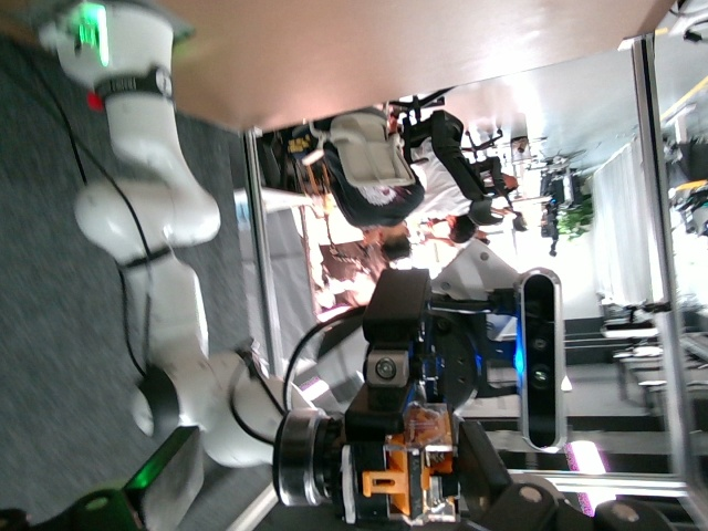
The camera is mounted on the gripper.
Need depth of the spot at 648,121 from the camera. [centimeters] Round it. Estimated at 115 cm.
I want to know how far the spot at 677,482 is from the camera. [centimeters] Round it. Close to 114 cm.
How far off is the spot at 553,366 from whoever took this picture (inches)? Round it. It's about 9 in away.
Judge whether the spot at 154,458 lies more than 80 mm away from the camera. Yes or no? yes
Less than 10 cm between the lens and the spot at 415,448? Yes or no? no
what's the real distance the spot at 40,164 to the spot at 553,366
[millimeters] Best guess: 985 mm.
